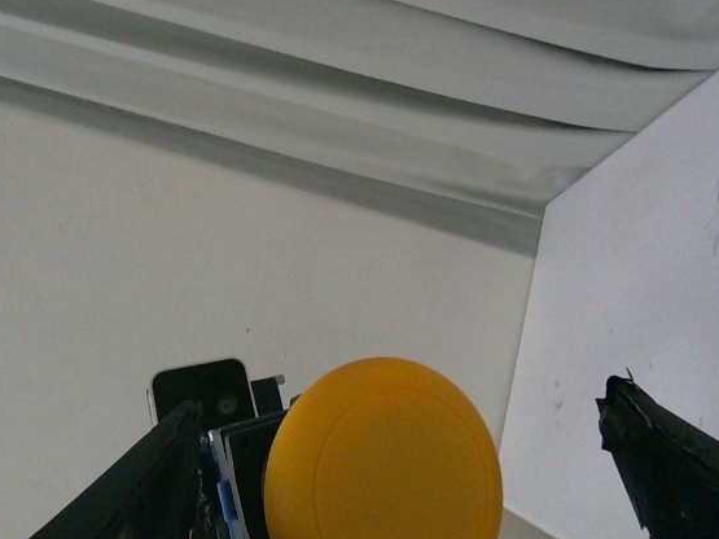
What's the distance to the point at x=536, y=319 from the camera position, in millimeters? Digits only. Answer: 765
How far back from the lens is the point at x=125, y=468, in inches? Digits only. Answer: 3.0
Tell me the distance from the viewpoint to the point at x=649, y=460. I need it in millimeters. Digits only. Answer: 86
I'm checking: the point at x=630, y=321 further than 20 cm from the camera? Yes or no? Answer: yes
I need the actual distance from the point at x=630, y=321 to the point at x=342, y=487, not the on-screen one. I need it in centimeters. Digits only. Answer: 54.5
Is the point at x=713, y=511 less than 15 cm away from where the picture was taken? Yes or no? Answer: yes
